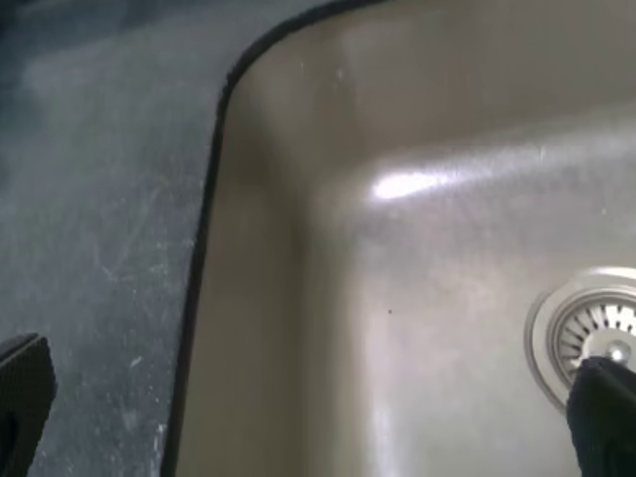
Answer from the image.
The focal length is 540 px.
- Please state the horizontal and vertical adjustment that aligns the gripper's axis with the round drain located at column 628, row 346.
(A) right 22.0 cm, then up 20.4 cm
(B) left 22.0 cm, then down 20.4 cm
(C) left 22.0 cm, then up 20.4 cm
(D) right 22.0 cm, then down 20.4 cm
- D
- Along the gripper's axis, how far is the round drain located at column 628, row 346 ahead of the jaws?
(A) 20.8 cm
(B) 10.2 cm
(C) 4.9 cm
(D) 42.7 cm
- A
